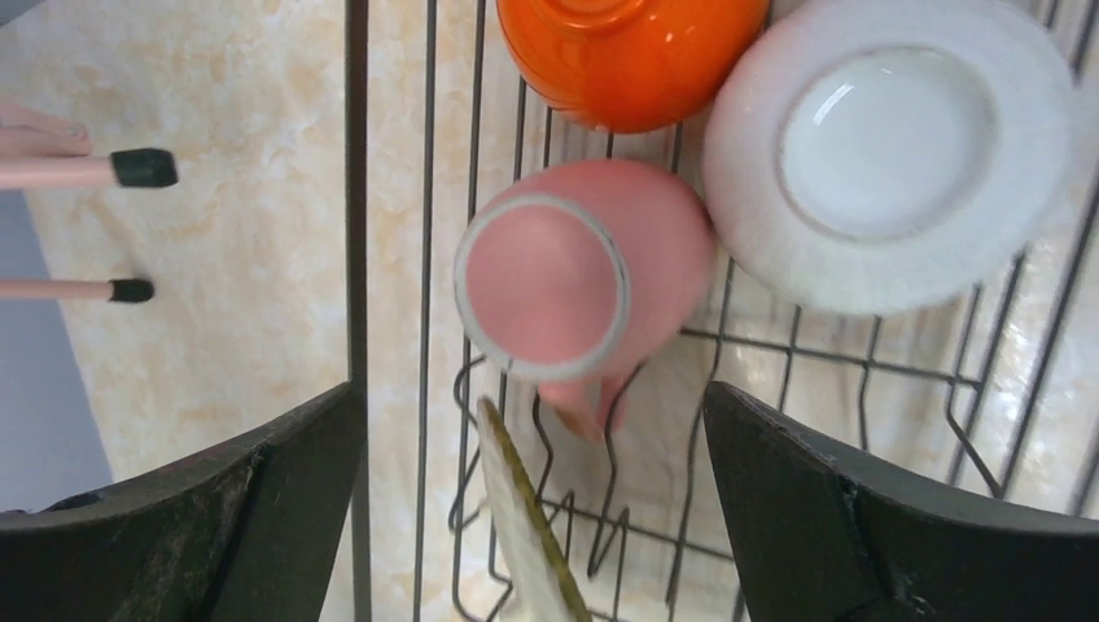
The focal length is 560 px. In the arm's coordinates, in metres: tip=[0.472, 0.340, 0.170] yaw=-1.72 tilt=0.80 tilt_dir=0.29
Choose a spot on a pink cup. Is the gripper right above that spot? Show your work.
Pink cup: at (589, 246)
Where the gripper would land: (562, 374)
Error right in the picture ≈ 0.008 m
Error up in the picture ≈ 0.038 m
Picture right, in the arm's axes = (cos(yaw), sin(yaw)) = (cos(-1.72), sin(-1.72)) = (-0.149, -0.989)
Picture up, in the arm's axes = (-sin(yaw), cos(yaw)) = (0.989, -0.149)
Move = error right × picture right + error up × picture up = 0.008 × (-0.149, -0.989) + 0.038 × (0.989, -0.149) = (0.036, -0.014) m
Target = tip + move = (0.472, 0.340) + (0.036, -0.014) = (0.508, 0.326) m
Distance to move = √(0.036² + (-0.014)²) = 0.039 m
Lined up (within 0.02 m)? 0.039 ≥ 0.02, so no
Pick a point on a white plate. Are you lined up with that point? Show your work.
White plate: at (887, 156)
Where the gripper would land: (562, 374)
Error right in the picture ≈ 0.084 m
Error up in the picture ≈ 0.063 m
Picture right, in the arm's axes = (cos(yaw), sin(yaw)) = (cos(-1.72), sin(-1.72)) = (-0.149, -0.989)
Picture up, in the arm's axes = (-sin(yaw), cos(yaw)) = (0.989, -0.149)
Move = error right × picture right + error up × picture up = 0.084 × (-0.149, -0.989) + 0.063 × (0.989, -0.149) = (0.050, -0.092) m
Target = tip + move = (0.472, 0.340) + (0.050, -0.092) = (0.522, 0.248) m
Distance to move = √(0.050² + (-0.092)²) = 0.105 m
Lined up (within 0.02 m)? 0.105 ≥ 0.02, so no
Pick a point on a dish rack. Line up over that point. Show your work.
Dish rack: at (948, 385)
Where the gripper would land: (562, 374)
Error right in the picture ≈ 0.128 m
Error up in the picture ≈ -0.025 m
Picture right, in the arm's axes = (cos(yaw), sin(yaw)) = (cos(-1.72), sin(-1.72)) = (-0.149, -0.989)
Picture up, in the arm's axes = (-sin(yaw), cos(yaw)) = (0.989, -0.149)
Move = error right × picture right + error up × picture up = 0.128 × (-0.149, -0.989) + (-0.025) × (0.989, -0.149) = (-0.044, -0.123) m
Target = tip + move = (0.472, 0.340) + (-0.044, -0.123) = (0.428, 0.217) m
Distance to move = √((-0.044)² + (-0.123)²) = 0.131 m
Lined up already (within 0.02 m)? 0.131 ≥ 0.02, so no
